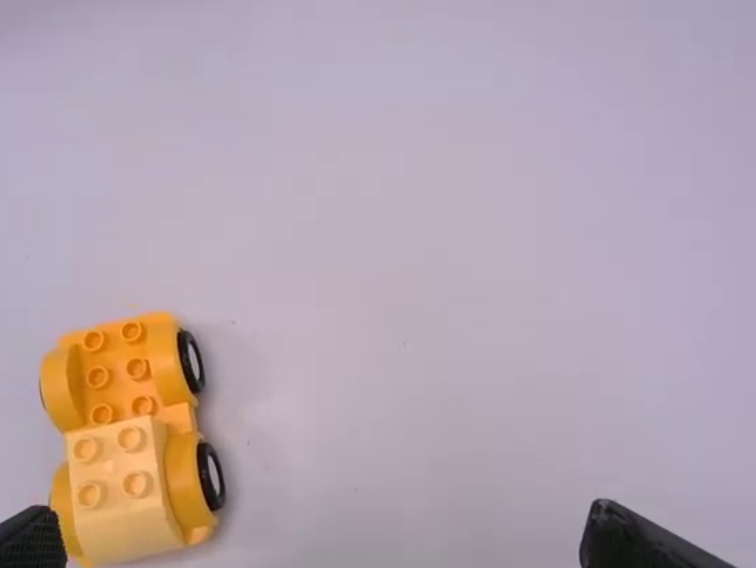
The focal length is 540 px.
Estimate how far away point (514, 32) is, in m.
0.29
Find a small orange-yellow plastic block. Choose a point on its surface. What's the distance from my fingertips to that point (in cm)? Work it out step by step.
Where the fingertips would meet: pixel (320, 534), depth ≈ 9.5 cm
Small orange-yellow plastic block: pixel (124, 516), depth ≈ 18.3 cm
Forward = object depth − fingertip depth = 18.3 − 9.5 = 8.8 cm
Right of the fingertips ≈ -6.6 cm
Down from the fingertips ≈ 2.7 cm
Distance = √(forward² + right² + down²) = √(8.8² + (-6.6)² + 2.7²) = 11.3 cm
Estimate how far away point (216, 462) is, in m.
0.22
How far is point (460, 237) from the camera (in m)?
0.25
